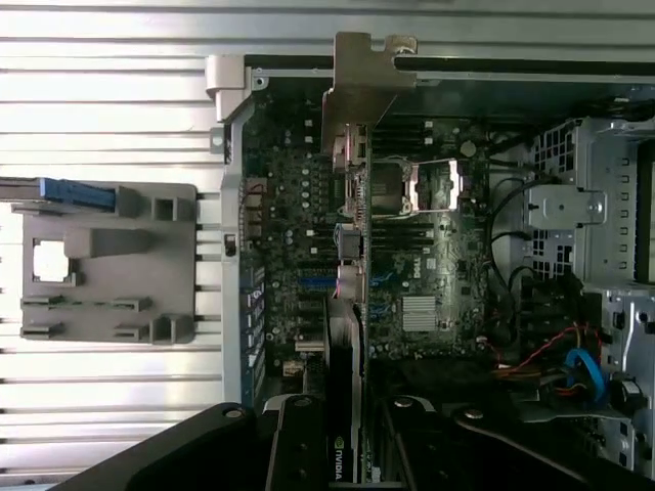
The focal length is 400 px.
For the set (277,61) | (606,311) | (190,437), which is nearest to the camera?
(190,437)

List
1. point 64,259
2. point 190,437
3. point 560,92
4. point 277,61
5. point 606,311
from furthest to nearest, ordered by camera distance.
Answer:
point 64,259, point 606,311, point 560,92, point 277,61, point 190,437

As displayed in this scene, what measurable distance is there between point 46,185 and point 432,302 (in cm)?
43.6

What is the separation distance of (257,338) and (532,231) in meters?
0.38

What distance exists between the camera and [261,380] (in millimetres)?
465

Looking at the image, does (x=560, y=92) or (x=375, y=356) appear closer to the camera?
(x=560, y=92)

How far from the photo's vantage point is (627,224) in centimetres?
44.1

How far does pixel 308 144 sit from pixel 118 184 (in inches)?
9.88

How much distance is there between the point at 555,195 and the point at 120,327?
53.8 centimetres

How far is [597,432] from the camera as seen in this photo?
1.454 ft

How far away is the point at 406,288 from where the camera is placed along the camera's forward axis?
20.37 inches

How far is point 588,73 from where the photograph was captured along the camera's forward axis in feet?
1.20

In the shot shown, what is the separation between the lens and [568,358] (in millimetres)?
411

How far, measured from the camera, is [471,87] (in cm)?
39.3

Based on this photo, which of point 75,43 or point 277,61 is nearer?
point 277,61

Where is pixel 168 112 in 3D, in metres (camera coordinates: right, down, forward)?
(-0.206, -0.180, 0.520)

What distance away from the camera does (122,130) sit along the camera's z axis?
52.0 centimetres

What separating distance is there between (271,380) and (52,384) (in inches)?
11.65

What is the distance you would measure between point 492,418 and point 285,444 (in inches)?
1.98

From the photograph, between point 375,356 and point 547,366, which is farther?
point 375,356

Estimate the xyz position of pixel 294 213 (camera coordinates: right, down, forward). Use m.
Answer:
(-0.041, -0.046, 0.509)

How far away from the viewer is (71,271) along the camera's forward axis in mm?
505

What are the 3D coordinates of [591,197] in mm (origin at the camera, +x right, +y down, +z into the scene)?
(290, -57, 438)
